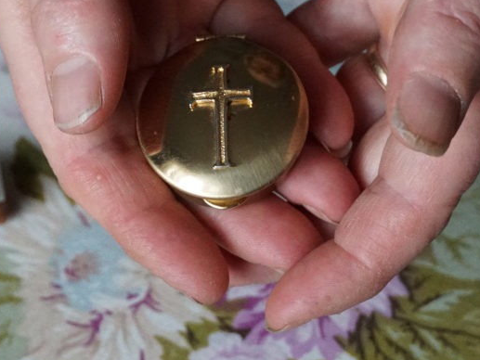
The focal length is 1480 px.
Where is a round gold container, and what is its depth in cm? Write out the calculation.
Location: (224, 119)
Edges: (151, 163), (297, 76)
Apparent size = sqrt((297 - 151)^2 + (163 - 76)^2) = 170 px
True size: about 4.0 cm
Depth = focal length * true size / apparent size = 1480 * 4.0 / 170 = 34.8 cm
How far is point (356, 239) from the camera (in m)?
0.339
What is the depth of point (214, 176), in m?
0.341
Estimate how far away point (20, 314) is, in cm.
35.4
